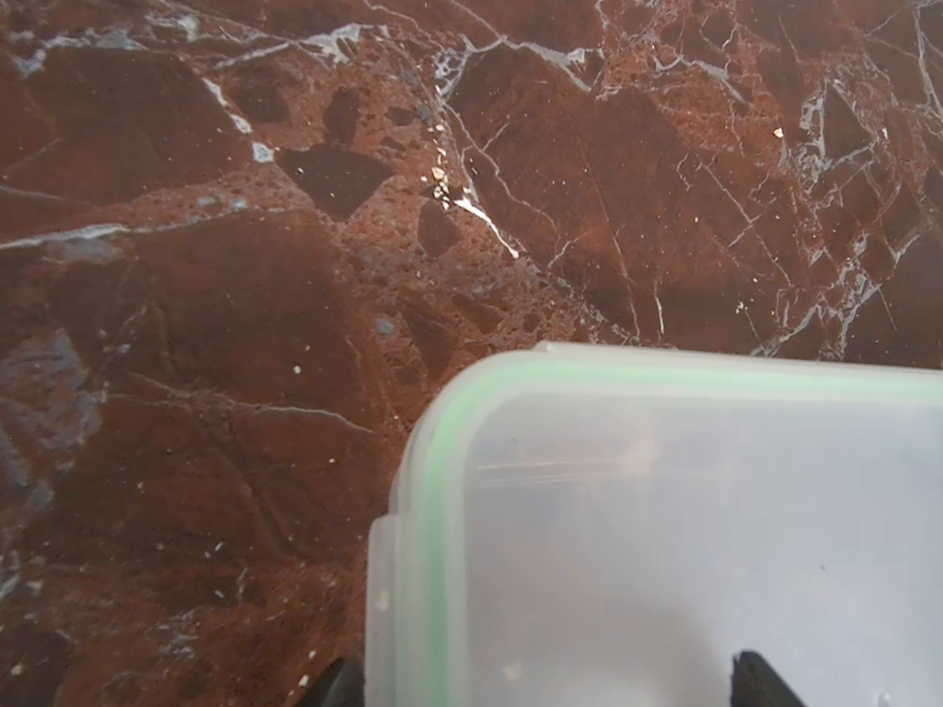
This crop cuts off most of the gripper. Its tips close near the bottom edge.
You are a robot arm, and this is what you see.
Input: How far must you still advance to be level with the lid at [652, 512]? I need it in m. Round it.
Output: 0.02 meters
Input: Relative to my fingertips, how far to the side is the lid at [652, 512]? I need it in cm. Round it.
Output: right by 2 centimeters
